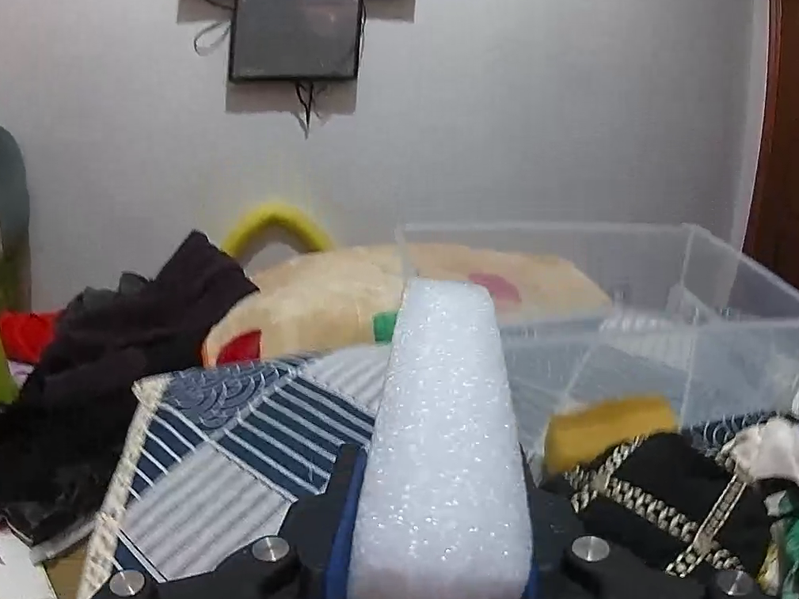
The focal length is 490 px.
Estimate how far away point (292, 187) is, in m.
1.469
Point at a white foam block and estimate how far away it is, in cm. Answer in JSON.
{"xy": [442, 540], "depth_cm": 7.8}
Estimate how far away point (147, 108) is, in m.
1.212
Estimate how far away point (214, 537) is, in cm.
19.2
